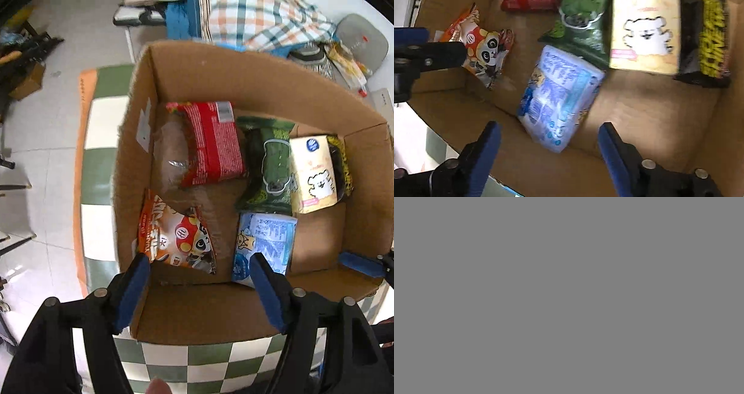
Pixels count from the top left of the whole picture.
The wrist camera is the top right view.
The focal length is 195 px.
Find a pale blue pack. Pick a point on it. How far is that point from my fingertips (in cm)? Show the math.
Where the fingertips would meet: pixel (549, 129), depth: about 12.9 cm
Pale blue pack: pixel (557, 98), depth: about 17.8 cm
Ahead = object depth - fingertip depth = 17.8 - 12.9 = 4.9 cm
Right of the fingertips: about 0.8 cm
Down from the fingertips: about -1.6 cm
Total distance = sqrt(ahead^2 + right^2 + down^2) = sqrt(4.9^2 + 0.8^2 + (-1.6)^2) = 5.2 cm
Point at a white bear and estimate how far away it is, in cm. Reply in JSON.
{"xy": [644, 22], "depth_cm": 14.2}
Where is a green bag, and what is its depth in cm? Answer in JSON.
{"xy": [585, 3], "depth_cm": 16.3}
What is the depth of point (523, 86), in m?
0.232
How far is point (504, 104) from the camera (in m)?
0.242
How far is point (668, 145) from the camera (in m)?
0.174
